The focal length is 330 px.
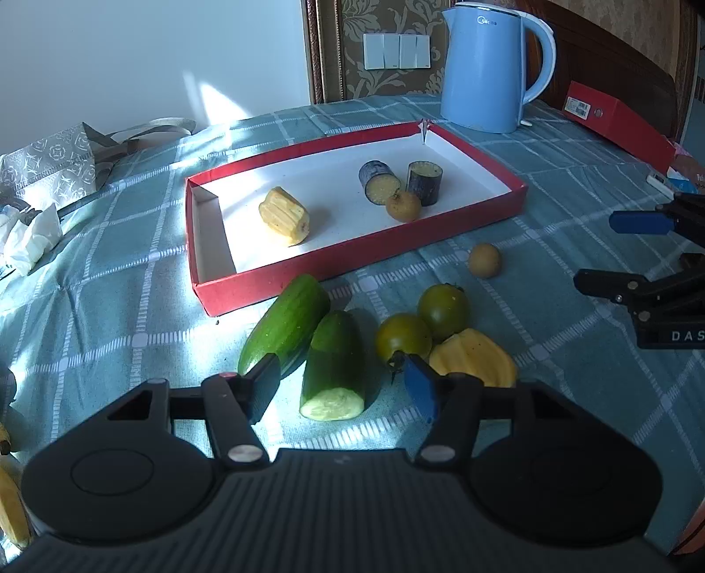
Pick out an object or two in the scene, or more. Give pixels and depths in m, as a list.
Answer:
- cut cucumber (334, 366): 0.166 m
- red tray (476, 216): 0.272 m

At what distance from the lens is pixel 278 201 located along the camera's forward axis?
0.826 feet

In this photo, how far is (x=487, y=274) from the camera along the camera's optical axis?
23.6cm

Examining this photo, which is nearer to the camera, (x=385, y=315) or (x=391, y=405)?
(x=391, y=405)

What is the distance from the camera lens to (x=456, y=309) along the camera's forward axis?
0.634 feet

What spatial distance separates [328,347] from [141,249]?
0.777 ft

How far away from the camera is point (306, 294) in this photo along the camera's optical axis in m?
0.20

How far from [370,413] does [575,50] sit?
122.8 centimetres

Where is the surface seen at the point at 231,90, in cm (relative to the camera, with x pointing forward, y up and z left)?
(64.1, 44.0, 25.8)

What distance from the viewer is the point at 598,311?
213 mm

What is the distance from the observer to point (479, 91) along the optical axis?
44.7cm

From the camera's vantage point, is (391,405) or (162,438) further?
(391,405)

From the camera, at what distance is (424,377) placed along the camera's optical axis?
0.359 feet

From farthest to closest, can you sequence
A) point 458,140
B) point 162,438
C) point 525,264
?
1. point 458,140
2. point 525,264
3. point 162,438

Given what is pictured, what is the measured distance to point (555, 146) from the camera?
45.7 cm

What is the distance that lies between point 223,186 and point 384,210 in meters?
0.18

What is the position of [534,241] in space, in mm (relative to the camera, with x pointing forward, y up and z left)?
(276, 37, -184)

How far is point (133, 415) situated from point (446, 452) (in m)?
0.08
